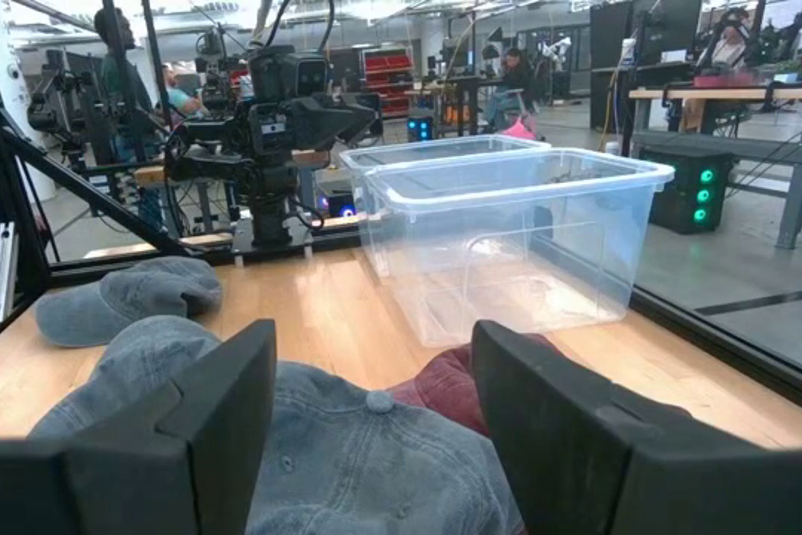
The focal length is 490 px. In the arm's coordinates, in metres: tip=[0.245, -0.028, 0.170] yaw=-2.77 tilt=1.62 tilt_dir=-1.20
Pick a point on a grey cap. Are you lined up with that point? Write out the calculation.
Grey cap: pixel (305, 431)
Where the gripper would land if lowered straight down: below the image
Gap right in the image ≈ -0.037 m
Gap up in the image ≈ 0.116 m
Image right, in the arm's axes = (cos(yaw), sin(yaw)) = (cos(-2.77), sin(-2.77)) = (-0.932, -0.363)
Image up, in the arm's axes = (-sin(yaw), cos(yaw)) = (0.363, -0.932)
Move = gap right · image right + gap up · image up = -0.037 · (-0.932, -0.363) + 0.116 · (0.363, -0.932) = (0.077, -0.095) m
New position = tip + move = (0.245, -0.028) + (0.077, -0.095) = (0.322, -0.123) m
Distance to move = √(0.077² + (-0.095)²) = 0.122 m
Lined up (within 0.02 m)? 0.122 ≥ 0.02, so no
